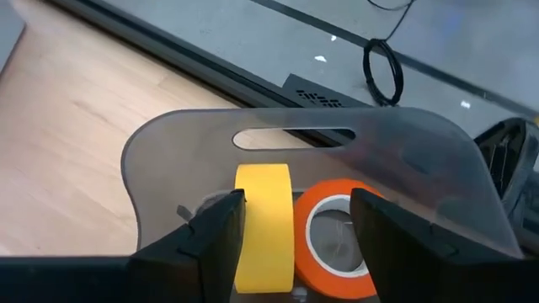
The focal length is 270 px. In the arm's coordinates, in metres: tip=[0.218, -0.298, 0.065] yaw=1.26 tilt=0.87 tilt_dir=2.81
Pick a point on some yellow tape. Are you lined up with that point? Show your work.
Yellow tape: pixel (263, 223)
Spot straight below the gripper: (295, 205)
Offset right in the picture ~ -0.013 m
Offset up in the picture ~ -0.007 m
Picture right, in the arm's axes = (cos(yaw), sin(yaw)) = (cos(1.26), sin(1.26)) = (0.306, 0.952)
Picture up, in the arm's axes = (-sin(yaw), cos(yaw)) = (-0.952, 0.306)
Move = offset right * picture right + offset up * picture up = -0.013 * (0.306, 0.952) + (-0.007) * (-0.952, 0.306) = (0.003, -0.015) m
New position = tip + move = (0.218, -0.298) + (0.003, -0.015) = (0.221, -0.313) m
Length of the move = sqrt(0.003**2 + (-0.015)**2) = 0.015 m
Lined up (within 0.02 m)? 0.015 < 0.02, so yes
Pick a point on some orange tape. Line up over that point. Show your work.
Orange tape: pixel (338, 240)
Spot straight below the gripper: (295, 205)
Offset right in the picture ~ 0.031 m
Offset up in the picture ~ -0.004 m
Picture right, in the arm's axes = (cos(yaw), sin(yaw)) = (cos(1.26), sin(1.26)) = (0.306, 0.952)
Picture up, in the arm's axes = (-sin(yaw), cos(yaw)) = (-0.952, 0.306)
Move = offset right * picture right + offset up * picture up = 0.031 * (0.306, 0.952) + (-0.004) * (-0.952, 0.306) = (0.013, 0.028) m
New position = tip + move = (0.218, -0.298) + (0.013, 0.028) = (0.231, -0.270) m
Length of the move = sqrt(0.013**2 + 0.028**2) = 0.031 m
Lined up before moving (within 0.02 m)? 0.031 >= 0.02, so no
